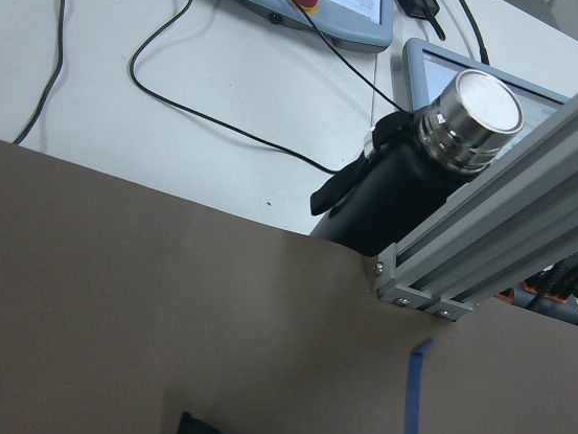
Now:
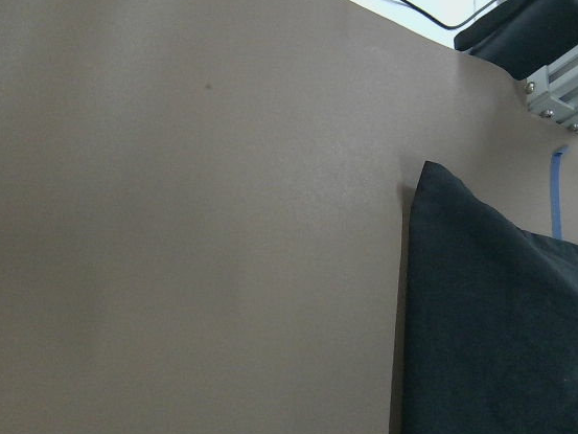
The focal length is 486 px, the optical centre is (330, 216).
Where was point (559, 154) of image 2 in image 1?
[420, 353]
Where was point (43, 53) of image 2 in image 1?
out of view
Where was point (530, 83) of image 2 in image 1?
[379, 263]
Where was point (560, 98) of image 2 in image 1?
[411, 286]
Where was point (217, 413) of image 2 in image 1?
out of view
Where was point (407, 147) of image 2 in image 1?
[178, 378]
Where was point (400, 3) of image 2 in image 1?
[273, 151]
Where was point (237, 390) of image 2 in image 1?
out of view
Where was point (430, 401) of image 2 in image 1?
out of view
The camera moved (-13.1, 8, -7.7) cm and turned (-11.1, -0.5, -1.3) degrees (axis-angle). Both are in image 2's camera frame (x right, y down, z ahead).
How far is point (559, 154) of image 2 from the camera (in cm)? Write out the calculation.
Same point in image 1: (420, 353)
Lens distortion: small
With the camera's turn undone = (420, 353) rotated by (11.1, 0.5, 1.3) degrees = (419, 258)
Disparity in x = 419 - 559 = -140 px
Pixels from centre = 419 - 330 = 89 px
Depth = (focal length * move right - pixels from centre * move ahead) / disparity = (486 * (-13.1) - 89 * (-7.7)) / (-140) = (-6366.6 - (-685.3)) / (-140) = -5681.3 / (-140) = 40.6 cm
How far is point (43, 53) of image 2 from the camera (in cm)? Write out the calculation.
Same point in image 1: out of view, so can't triangulate
Estimated depth: about 25.1 cm
